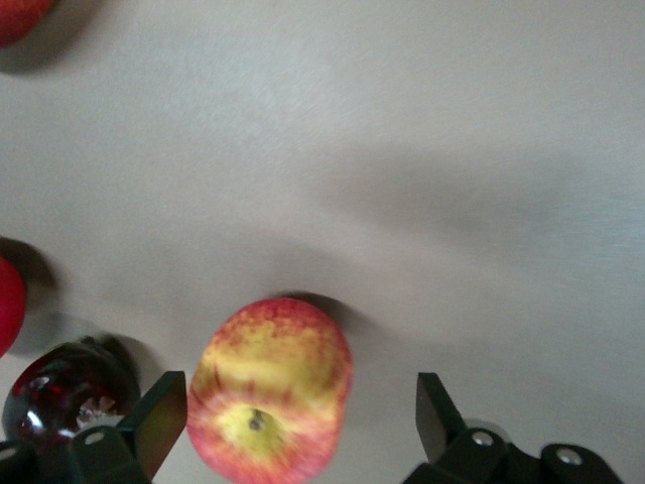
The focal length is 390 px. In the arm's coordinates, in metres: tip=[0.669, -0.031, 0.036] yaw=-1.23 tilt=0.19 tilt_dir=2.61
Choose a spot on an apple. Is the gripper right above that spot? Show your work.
Apple: at (269, 388)
Going straight down, the gripper lands at: (301, 394)
Gap right in the picture ≈ -0.006 m
Gap up in the picture ≈ 0.015 m
Picture right, in the arm's axes = (cos(yaw), sin(yaw)) = (cos(-1.23), sin(-1.23)) = (0.334, -0.942)
Picture up, in the arm's axes = (-sin(yaw), cos(yaw)) = (0.942, 0.334)
Move = gap right * picture right + gap up * picture up = -0.006 * (0.334, -0.942) + 0.015 * (0.942, 0.334) = (0.012, 0.011) m
New position = tip + move = (0.669, -0.031) + (0.012, 0.011) = (0.681, -0.020) m
Distance to move = sqrt(0.012^2 + 0.011^2) = 0.016 m
Lined up (within 0.02 m)? 0.016 < 0.02, so yes
